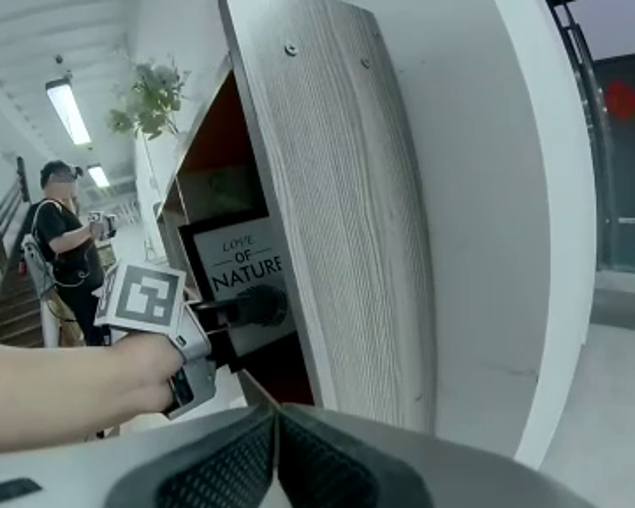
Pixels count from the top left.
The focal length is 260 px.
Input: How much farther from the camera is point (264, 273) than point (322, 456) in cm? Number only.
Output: 28.3
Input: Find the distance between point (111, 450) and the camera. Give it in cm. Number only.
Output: 5.3
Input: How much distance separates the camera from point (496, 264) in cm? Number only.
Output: 17.7
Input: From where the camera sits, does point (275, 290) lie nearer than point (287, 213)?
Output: No.
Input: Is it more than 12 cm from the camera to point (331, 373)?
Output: Yes.
